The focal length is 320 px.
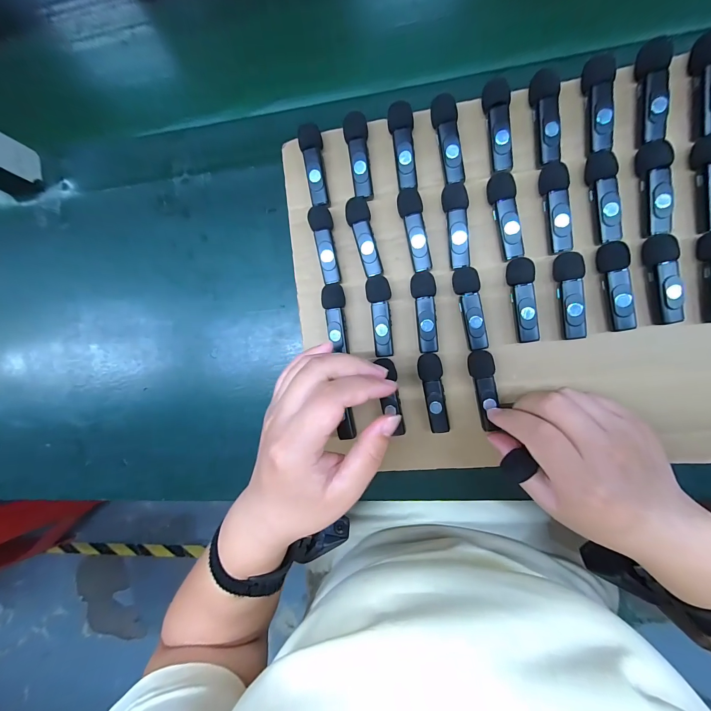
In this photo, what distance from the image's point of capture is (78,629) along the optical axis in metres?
1.218

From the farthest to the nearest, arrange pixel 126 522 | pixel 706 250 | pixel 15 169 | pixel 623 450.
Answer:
1. pixel 126 522
2. pixel 15 169
3. pixel 706 250
4. pixel 623 450

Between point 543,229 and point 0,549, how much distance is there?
1582mm

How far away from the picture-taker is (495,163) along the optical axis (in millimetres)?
244

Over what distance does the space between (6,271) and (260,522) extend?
0.441m

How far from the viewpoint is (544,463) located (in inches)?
7.80

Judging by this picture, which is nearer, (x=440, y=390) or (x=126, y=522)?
(x=440, y=390)

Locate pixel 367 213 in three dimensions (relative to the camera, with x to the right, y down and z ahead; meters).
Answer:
(0.010, -0.116, 0.259)

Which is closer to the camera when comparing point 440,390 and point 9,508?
point 440,390

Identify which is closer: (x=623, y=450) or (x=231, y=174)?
(x=623, y=450)

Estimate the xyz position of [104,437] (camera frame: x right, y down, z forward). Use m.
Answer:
(-0.295, 0.097, 0.371)

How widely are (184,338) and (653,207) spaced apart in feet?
1.425

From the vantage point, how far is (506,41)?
55.0 cm

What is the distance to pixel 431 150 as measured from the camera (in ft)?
0.843

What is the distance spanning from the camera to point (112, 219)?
0.354m

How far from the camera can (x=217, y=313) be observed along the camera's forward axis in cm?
34.7

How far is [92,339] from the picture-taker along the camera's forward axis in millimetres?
368

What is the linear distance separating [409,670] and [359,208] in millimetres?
303

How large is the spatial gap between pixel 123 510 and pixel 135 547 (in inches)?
5.95

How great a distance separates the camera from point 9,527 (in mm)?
903

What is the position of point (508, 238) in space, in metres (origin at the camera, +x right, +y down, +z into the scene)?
(0.116, -0.090, 0.241)

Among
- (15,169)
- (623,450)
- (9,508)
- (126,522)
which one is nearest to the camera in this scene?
(623,450)

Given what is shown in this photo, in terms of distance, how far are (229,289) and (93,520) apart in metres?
1.376
